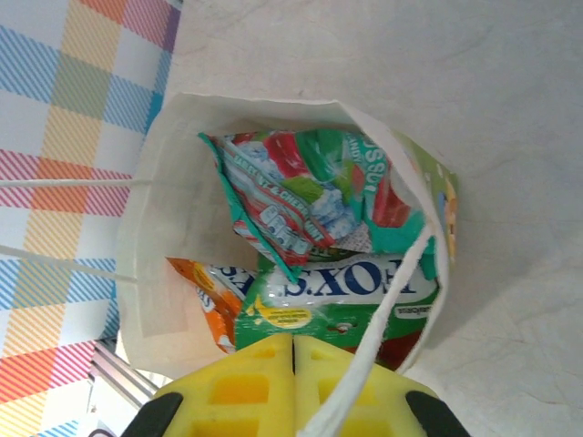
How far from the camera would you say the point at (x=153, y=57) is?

Roughly 71 centimeters.

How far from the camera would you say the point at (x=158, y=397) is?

Roughly 6 centimeters.

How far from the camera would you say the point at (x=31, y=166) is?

Roughly 58 centimeters.

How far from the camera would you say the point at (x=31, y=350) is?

Roughly 64 centimeters.

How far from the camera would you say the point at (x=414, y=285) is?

Roughly 21 centimeters.

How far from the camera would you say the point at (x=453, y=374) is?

Roughly 36 centimeters.

